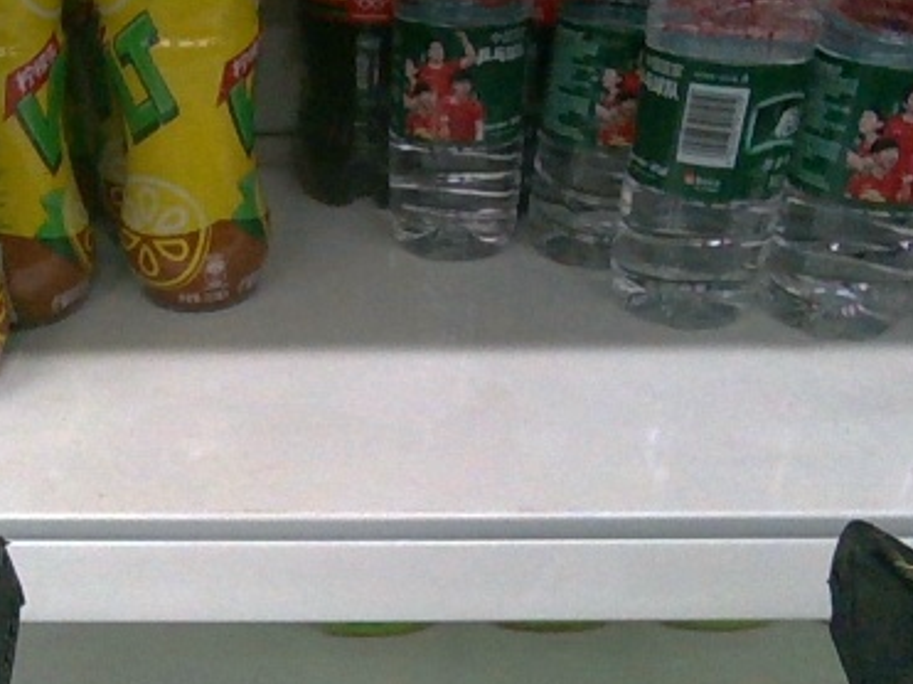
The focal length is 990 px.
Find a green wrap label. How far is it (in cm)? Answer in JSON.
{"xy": [714, 121], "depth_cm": 38.3}
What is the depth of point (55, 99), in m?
0.39
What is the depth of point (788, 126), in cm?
38.7
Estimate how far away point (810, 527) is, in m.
0.33
